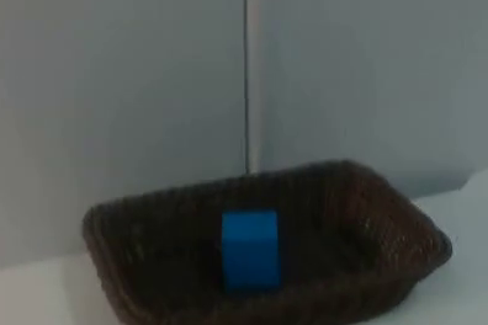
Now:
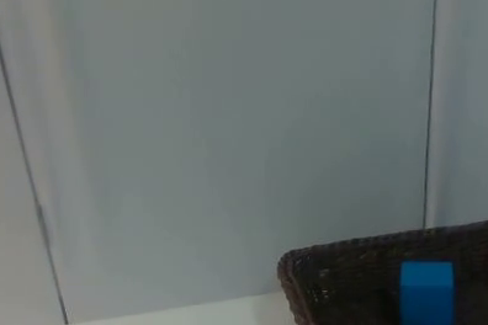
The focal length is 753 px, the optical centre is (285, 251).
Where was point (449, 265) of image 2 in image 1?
[273, 214]
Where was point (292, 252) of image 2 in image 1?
[100, 207]
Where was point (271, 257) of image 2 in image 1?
[78, 211]
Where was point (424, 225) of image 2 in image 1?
[247, 167]
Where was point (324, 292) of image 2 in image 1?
[139, 250]
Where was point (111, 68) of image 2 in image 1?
out of view
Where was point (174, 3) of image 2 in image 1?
out of view
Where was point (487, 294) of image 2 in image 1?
[314, 243]
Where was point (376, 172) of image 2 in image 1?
[191, 114]
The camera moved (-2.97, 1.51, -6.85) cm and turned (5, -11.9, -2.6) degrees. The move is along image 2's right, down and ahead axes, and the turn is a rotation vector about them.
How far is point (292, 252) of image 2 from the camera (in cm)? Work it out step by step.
In image 1: (100, 207)
Lens distortion: small
With the camera's turn undone = (100, 207) rotated by (-5, 11.9, 2.6) degrees = (261, 269)
Parallax in x = 261 - 292 = -31 px
Pixels from centre = 261 - 285 = -24 px
Depth = (focal length × move right - pixels from centre × move ahead) / parallax = (753 × (-2.97) - (-24) × (-6.85)) / (-31) = (-2236.41 - 164.4) / (-31) = -2400.81 / (-31) = 77.4 cm
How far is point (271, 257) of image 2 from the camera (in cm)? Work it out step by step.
In image 1: (78, 211)
Lens distortion: small
With the camera's turn undone = (78, 211) rotated by (-5, 11.9, 2.6) degrees = (240, 272)
Parallax in x = 240 - 271 = -31 px
Pixels from centre = 240 - 285 = -45 px
Depth = (focal length × move right - pixels from centre × move ahead) / parallax = (753 × (-2.97) - (-45) × (-6.85)) / (-31) = (-2236.41 - 308.25) / (-31) = -2544.66 / (-31) = 82.1 cm
